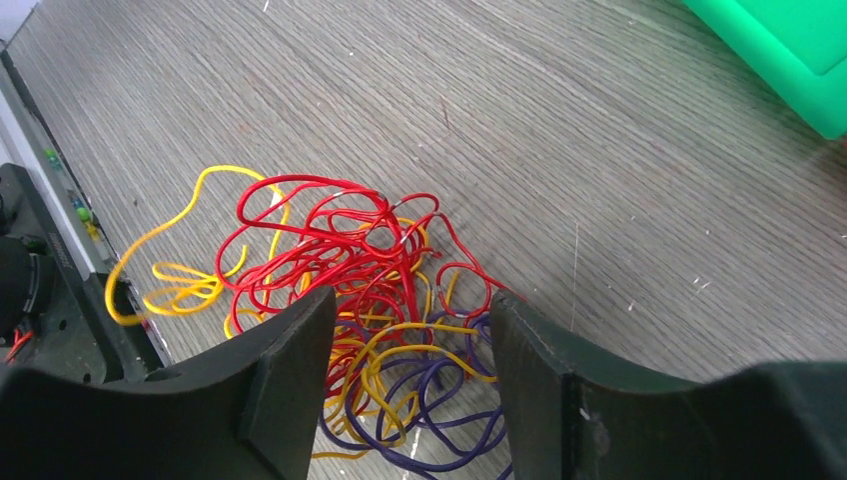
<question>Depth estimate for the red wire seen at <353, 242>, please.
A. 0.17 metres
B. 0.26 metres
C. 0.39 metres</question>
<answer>A.</answer>
